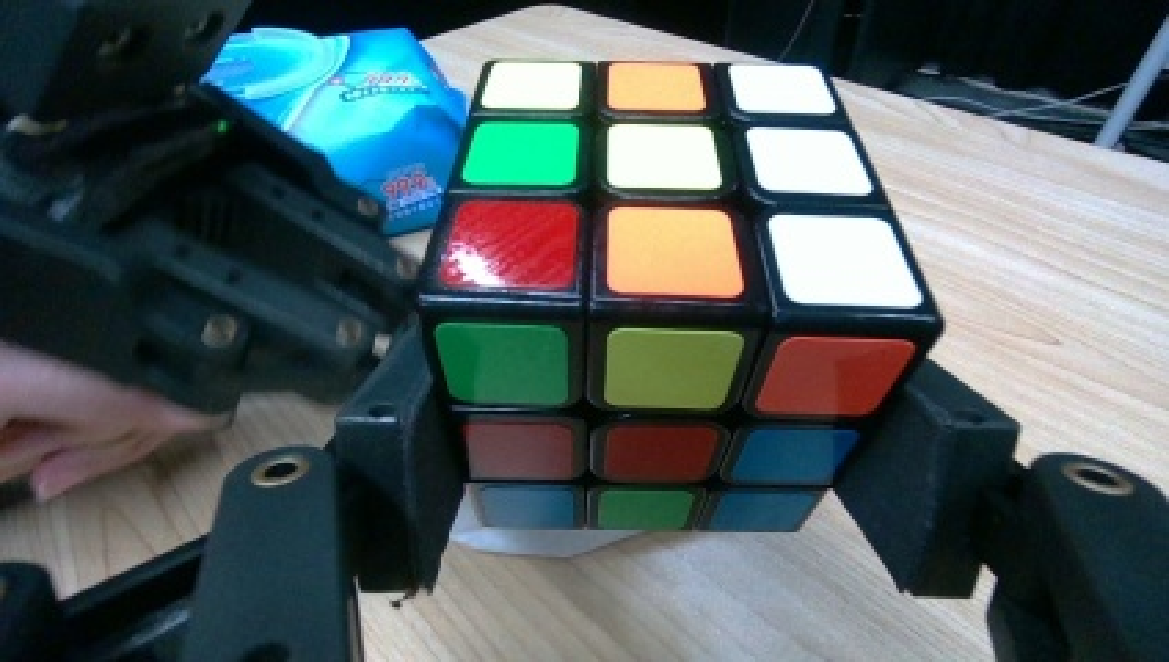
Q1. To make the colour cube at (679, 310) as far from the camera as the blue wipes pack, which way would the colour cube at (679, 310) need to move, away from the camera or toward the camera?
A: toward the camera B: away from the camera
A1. B

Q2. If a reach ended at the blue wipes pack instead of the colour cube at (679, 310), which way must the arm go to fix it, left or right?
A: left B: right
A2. B

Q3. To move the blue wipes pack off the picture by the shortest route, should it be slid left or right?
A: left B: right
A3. A

